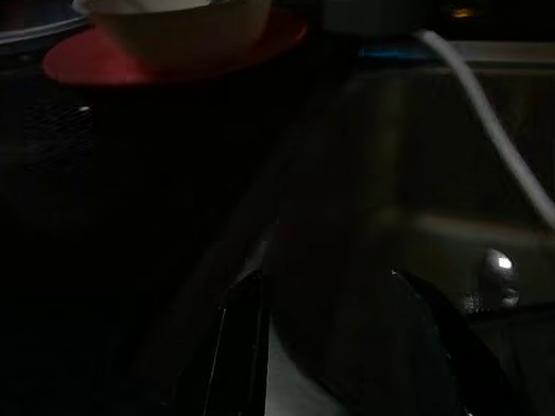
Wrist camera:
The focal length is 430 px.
(1) Please tell me whether the spot at (46, 120) or the spot at (456, 191) is farther from the camera. Reply in plain English.
Solution: The spot at (456, 191) is further.
(2) How far is the spot at (441, 195) away from the spot at (46, 120)? Reply in plain English.
Solution: Best guess: 373 millimetres.
(3) How far is the spot at (475, 10) from me, looking through this camera? Reply in plain English.
Solution: Looks like 409 millimetres.
(4) Does the spot at (406, 121) sit beyond the 300 millimetres mark from the camera?
Solution: yes
